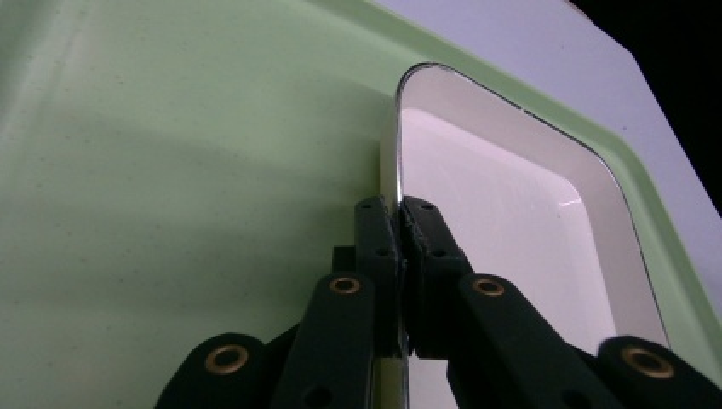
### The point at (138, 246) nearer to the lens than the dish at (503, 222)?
Yes.

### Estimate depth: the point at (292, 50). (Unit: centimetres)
Approximately 15.5 centimetres.

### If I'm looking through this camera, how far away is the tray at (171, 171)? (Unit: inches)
About 4.3 inches.

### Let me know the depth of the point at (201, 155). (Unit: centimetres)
Its depth is about 11.5 centimetres.

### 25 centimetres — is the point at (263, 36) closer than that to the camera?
Yes.

